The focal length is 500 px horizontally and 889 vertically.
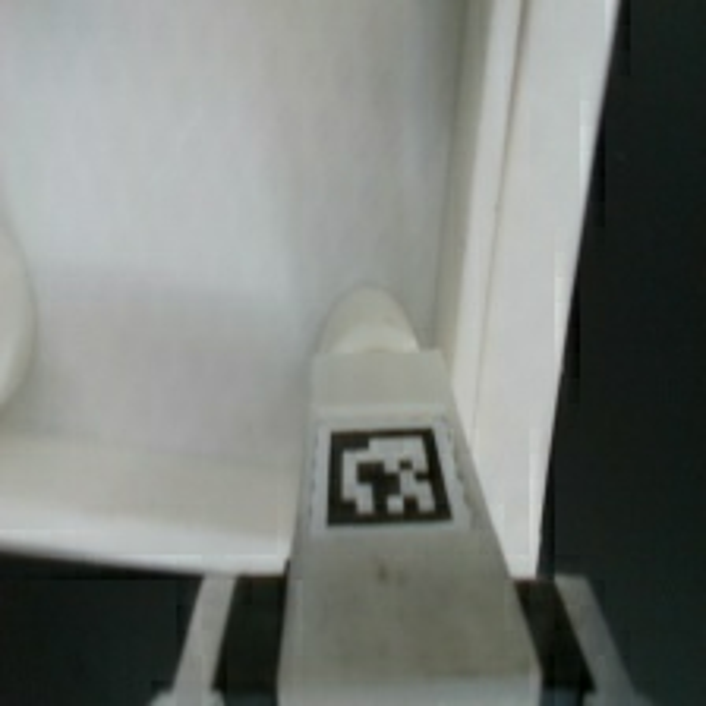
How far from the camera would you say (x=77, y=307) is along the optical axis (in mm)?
149

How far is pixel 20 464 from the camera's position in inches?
5.62

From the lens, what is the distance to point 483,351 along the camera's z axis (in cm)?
13.0

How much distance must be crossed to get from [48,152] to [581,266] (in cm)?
15.9

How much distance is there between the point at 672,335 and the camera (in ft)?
0.525

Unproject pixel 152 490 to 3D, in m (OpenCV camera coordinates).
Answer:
(-0.059, 0.023, 0.143)

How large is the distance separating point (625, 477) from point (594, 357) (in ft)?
0.089

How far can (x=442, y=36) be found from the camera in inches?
5.62

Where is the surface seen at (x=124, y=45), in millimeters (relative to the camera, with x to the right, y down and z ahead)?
(-65, -47, 139)

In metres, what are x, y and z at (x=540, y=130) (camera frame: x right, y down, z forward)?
(0.045, -0.030, 0.122)

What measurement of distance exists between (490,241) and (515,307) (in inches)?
0.47

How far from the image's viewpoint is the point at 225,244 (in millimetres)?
148

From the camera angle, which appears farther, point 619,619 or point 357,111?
point 619,619

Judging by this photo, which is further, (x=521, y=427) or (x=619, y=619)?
(x=619, y=619)

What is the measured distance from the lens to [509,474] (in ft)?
0.443

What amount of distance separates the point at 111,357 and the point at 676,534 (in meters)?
0.187

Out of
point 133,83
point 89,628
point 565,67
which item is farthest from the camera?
point 89,628

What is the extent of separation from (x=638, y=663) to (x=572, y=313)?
0.257 feet

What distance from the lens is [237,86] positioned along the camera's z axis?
142 mm

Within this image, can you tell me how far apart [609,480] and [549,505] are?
20 mm

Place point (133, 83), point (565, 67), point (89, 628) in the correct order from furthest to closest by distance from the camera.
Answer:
point (89, 628) → point (133, 83) → point (565, 67)

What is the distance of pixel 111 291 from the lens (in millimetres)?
148
